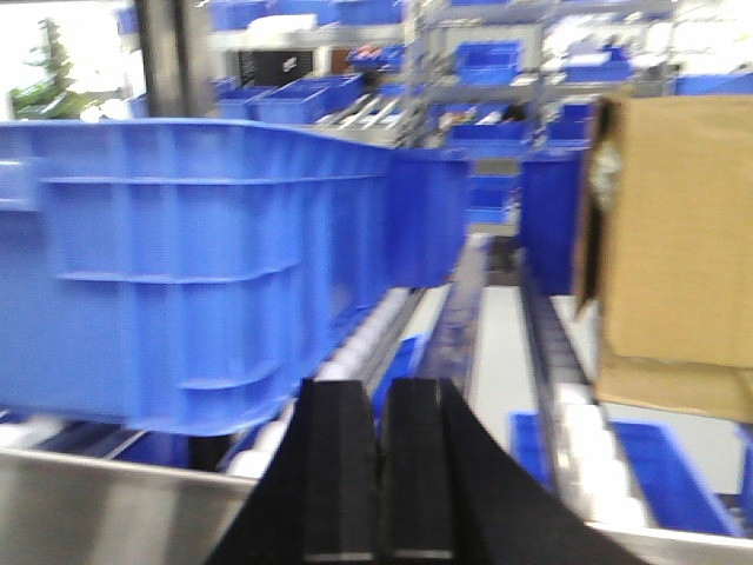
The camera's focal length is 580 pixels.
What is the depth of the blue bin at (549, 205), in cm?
68.8
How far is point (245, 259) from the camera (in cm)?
30.2
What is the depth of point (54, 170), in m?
0.29
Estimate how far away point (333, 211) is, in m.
0.45
